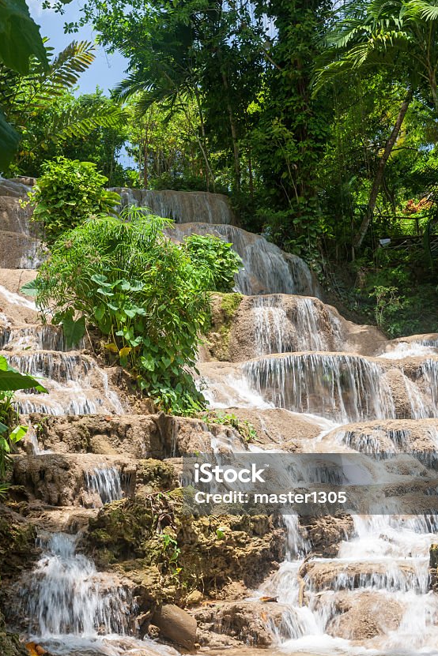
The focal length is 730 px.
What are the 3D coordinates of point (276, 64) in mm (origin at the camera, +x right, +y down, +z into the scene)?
(1394, -6403, 17803)

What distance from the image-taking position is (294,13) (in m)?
17.1

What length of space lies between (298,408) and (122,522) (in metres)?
5.32

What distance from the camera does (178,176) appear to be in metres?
24.2

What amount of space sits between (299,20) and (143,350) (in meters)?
12.0

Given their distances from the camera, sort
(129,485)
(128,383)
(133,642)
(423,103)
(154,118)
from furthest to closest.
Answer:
(154,118)
(423,103)
(128,383)
(129,485)
(133,642)

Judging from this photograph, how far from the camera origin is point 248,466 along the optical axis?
6489 millimetres

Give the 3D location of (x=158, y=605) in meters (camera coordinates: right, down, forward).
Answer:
(-0.41, 1.87, 4.85)

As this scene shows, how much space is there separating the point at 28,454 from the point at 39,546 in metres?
1.08

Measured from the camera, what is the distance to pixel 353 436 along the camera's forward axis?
26.3ft

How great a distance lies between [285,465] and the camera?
271 inches

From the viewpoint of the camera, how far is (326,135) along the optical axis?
56.6 feet

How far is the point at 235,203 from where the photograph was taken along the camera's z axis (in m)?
18.8

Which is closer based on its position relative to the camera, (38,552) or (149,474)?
(38,552)

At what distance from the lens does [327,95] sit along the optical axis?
1666 centimetres

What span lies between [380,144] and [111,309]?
1269cm

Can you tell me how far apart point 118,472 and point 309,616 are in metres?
1.78

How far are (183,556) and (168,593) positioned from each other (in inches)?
16.2

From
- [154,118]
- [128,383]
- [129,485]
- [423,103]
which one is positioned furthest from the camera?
[154,118]

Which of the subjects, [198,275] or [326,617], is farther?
[198,275]

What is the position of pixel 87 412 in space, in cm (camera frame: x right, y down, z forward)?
(-128, 83, 710)

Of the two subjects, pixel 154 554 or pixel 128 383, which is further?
pixel 128 383

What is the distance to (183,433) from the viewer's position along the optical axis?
670 centimetres
